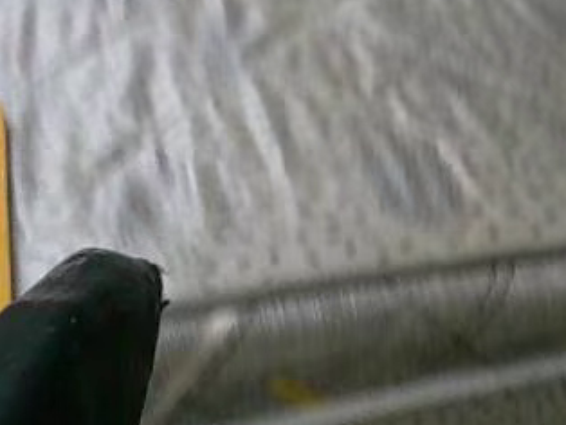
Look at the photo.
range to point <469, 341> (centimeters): 38.4
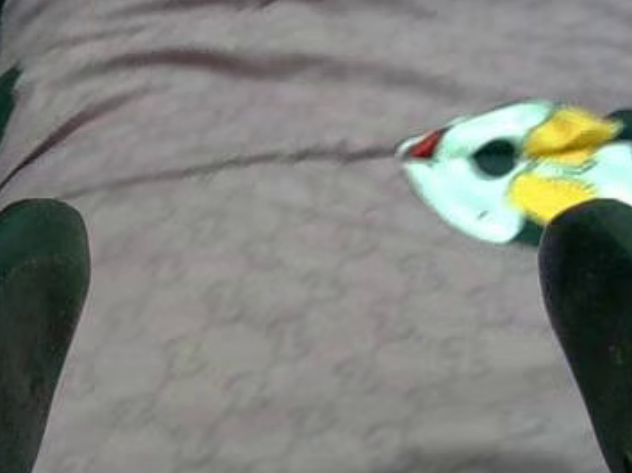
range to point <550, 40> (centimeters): 36.8
